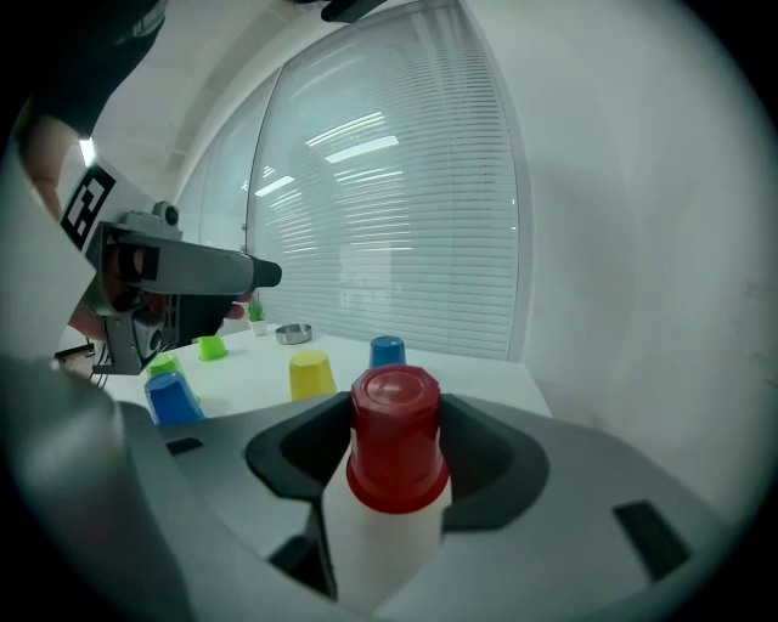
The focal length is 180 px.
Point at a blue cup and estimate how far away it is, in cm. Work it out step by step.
Pixel: (387, 350)
Edges: (371, 352), (403, 349)
Size in pixels = √((403 - 371)² + (352 - 349)²) = 32 px
Real size ≈ 4.5 cm
Distance from the camera = focal length · real size / size in pixels = 180 · 4.5 / 32 = 25.3 cm
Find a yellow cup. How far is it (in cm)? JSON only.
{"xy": [309, 368], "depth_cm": 18.3}
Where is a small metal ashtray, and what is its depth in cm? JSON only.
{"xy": [300, 335], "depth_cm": 44.2}
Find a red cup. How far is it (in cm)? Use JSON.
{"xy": [395, 469], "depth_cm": 7.5}
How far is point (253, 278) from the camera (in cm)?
9.0
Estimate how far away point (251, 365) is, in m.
0.308
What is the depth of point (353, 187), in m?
0.477
